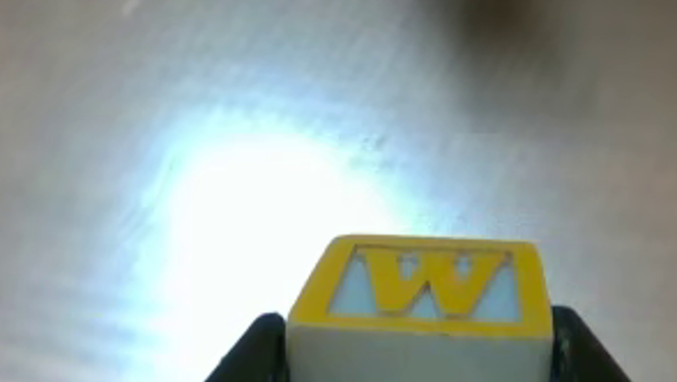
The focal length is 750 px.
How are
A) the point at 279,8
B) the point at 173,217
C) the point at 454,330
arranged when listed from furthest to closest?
the point at 173,217 → the point at 279,8 → the point at 454,330

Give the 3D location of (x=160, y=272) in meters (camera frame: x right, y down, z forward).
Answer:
(-0.042, 0.019, 0.188)

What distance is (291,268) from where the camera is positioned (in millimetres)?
183

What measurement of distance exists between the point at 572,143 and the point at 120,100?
103mm

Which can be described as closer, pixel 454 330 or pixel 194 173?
pixel 454 330

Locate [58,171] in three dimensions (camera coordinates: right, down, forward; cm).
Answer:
(-6.5, -0.5, 18.3)

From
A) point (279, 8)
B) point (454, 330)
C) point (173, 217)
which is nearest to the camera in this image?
point (454, 330)

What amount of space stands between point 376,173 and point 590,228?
0.051 metres

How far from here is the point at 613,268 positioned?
6.75 inches

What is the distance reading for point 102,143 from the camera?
178 millimetres

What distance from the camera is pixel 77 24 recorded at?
0.169 meters

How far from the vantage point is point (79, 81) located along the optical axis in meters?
0.174

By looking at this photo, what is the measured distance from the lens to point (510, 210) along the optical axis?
170 mm

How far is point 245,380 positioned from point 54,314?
0.133 metres

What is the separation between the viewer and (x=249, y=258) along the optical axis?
0.183 m

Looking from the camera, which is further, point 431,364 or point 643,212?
point 643,212

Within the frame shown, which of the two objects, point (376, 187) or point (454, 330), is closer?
point (454, 330)

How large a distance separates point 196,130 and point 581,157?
8.7 cm

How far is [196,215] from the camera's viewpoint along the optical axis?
0.181 meters

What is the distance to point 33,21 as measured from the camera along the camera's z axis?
0.170 meters

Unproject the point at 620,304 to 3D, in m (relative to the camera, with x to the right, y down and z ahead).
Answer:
(0.066, 0.027, 0.175)

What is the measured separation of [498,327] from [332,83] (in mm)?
95
